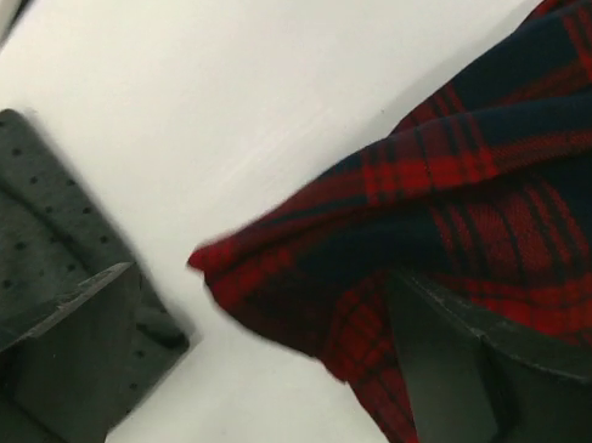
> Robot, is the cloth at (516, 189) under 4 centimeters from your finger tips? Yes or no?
No.
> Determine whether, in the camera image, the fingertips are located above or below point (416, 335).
Above.
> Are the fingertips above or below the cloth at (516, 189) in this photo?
Below.
